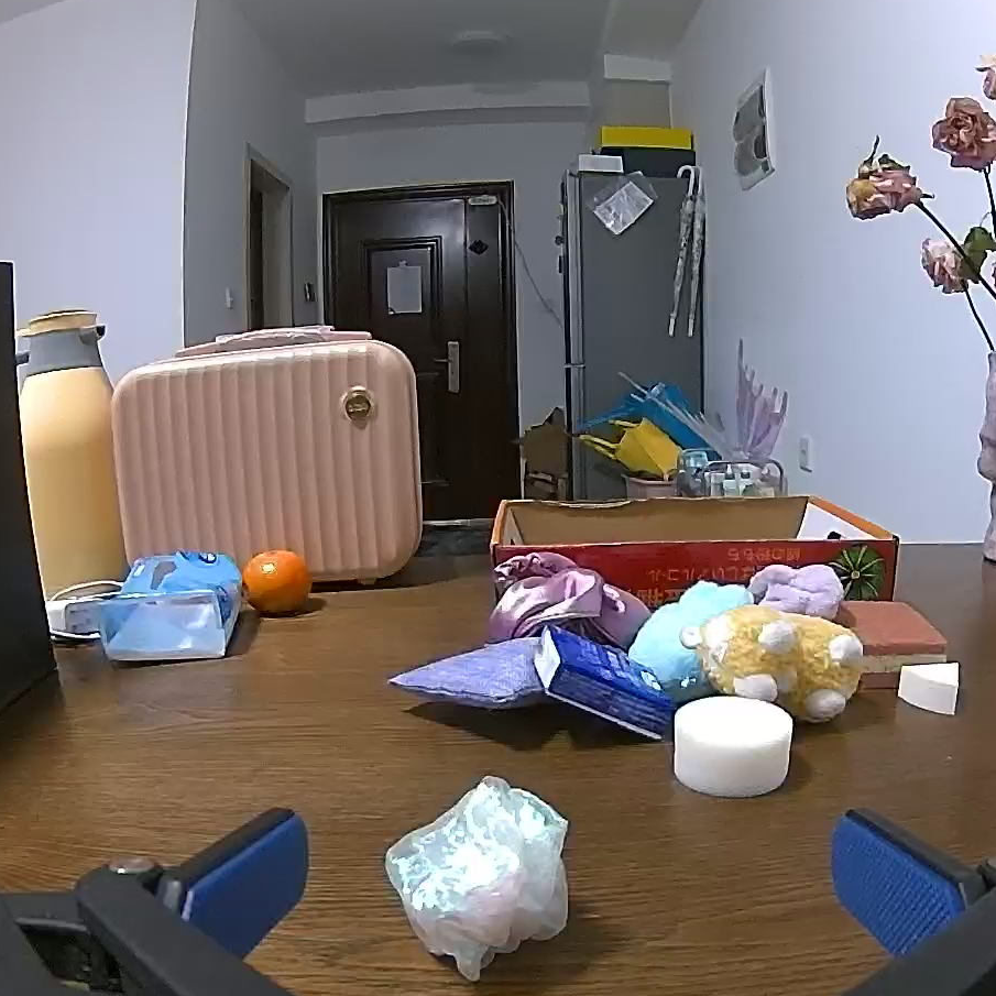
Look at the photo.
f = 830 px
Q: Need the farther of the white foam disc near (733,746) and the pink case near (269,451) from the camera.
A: The pink case
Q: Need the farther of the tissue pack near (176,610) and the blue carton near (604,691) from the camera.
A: The tissue pack
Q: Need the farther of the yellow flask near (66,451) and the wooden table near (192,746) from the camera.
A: The yellow flask
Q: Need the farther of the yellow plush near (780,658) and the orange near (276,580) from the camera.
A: The orange
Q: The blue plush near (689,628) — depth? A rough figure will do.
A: About 46cm
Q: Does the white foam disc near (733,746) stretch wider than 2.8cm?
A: Yes
